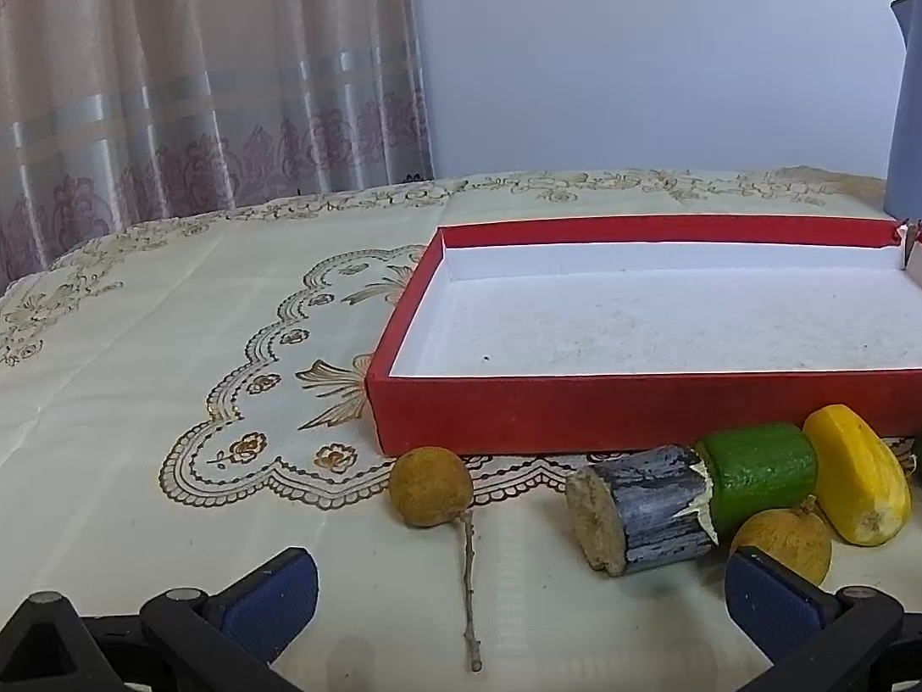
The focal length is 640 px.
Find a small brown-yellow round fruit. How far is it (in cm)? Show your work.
Location: (431, 482)
Edges: (391, 499), (468, 473)
Size in pixels = √((468 − 391)² + (499 − 473)²) = 81 px
Real size ≈ 2.7 cm
Depth = focal length × real size / size in pixels = 640 × 2.7 / 81 = 21.3 cm
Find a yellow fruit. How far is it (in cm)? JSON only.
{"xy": [859, 486], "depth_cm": 18.0}
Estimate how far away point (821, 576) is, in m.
0.16
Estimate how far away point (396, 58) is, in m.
1.22
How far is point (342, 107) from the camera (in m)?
1.15
